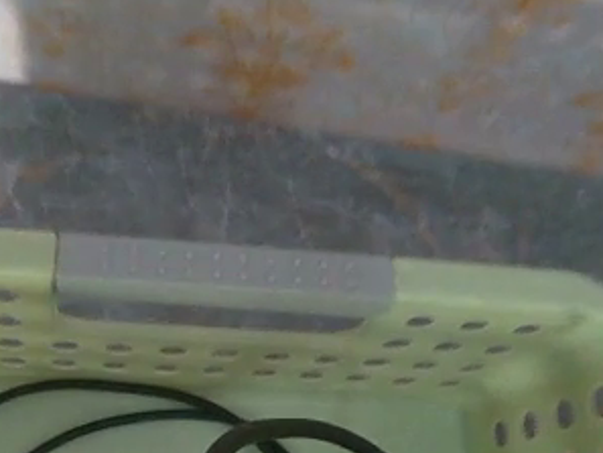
the point at [323, 68] z-depth: 11.1 in
the point at [80, 340] z-depth: 8.1 in
depth reading for the point at [279, 9]: 10.1 in
camera range to the point at [388, 263]: 7.7 in
the point at [92, 415] depth from viewpoint: 9.3 in
extra camera distance the point at [494, 163] compared to the point at [269, 27]: 2.6 in
